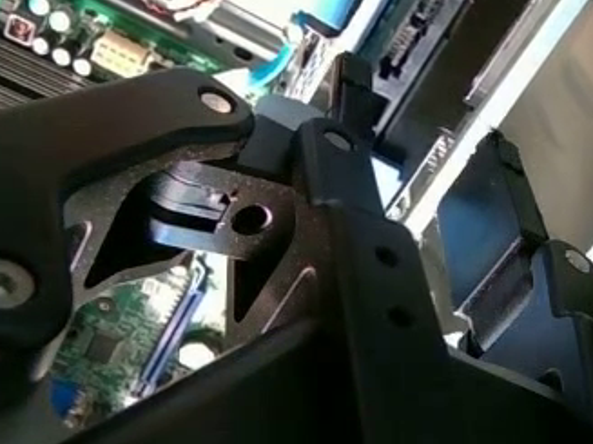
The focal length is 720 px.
How much distance separates the camera from point (537, 160), in cm?
Roughly 27.3 centimetres from the viewpoint.

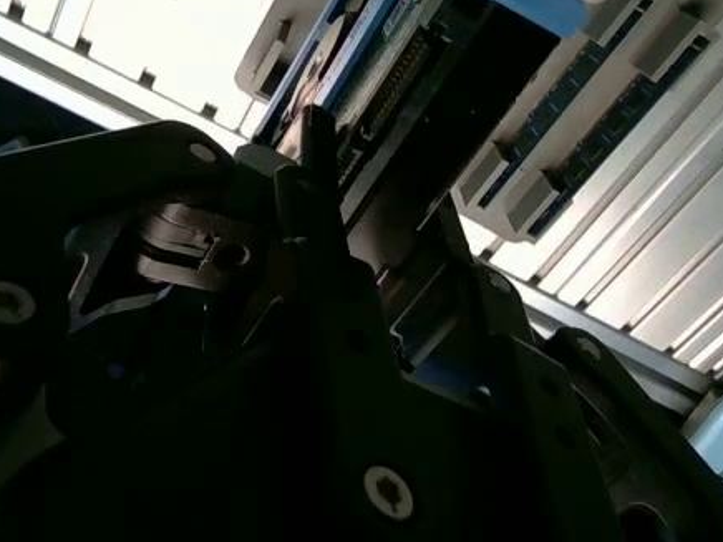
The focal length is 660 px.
How much distance separates the camera from point (140, 435), in cm?
Roughly 6.8 centimetres from the viewpoint.

